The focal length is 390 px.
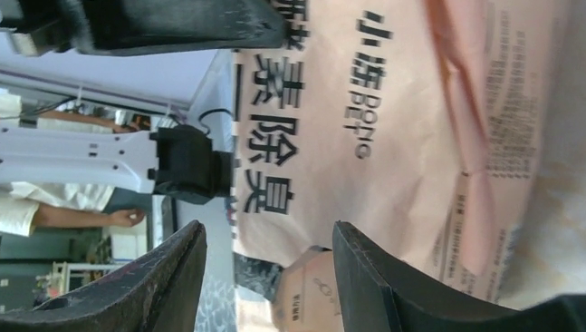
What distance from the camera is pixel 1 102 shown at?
72.5 centimetres

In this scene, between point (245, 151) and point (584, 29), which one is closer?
point (245, 151)

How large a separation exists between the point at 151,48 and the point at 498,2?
152 mm

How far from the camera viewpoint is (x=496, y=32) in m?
0.18

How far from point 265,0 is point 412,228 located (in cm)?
12.4

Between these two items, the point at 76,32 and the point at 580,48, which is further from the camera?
the point at 580,48

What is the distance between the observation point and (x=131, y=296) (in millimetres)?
77

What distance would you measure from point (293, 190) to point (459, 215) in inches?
3.26

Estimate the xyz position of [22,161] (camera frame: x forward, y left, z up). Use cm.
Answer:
(39.4, 28.0, 0.5)

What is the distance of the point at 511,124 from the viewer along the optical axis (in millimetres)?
191

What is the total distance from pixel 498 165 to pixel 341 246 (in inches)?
4.23

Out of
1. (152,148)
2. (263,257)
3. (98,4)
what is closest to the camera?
(98,4)

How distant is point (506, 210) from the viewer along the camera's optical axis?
0.20 m

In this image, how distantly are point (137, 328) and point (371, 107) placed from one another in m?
0.13

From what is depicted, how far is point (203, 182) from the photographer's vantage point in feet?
1.54

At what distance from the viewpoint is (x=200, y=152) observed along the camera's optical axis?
47.7cm

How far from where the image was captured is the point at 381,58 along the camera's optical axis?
166 mm

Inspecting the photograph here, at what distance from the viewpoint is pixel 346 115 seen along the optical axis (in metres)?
0.17

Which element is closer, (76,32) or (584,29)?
(76,32)

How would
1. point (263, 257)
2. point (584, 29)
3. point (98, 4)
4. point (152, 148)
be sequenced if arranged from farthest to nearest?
point (152, 148) → point (584, 29) → point (263, 257) → point (98, 4)

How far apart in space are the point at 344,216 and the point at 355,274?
79mm

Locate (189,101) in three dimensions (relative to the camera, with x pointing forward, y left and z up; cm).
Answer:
(85.2, 22.6, 14.1)

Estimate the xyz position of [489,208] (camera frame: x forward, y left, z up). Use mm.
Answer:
(189, -94, -20)
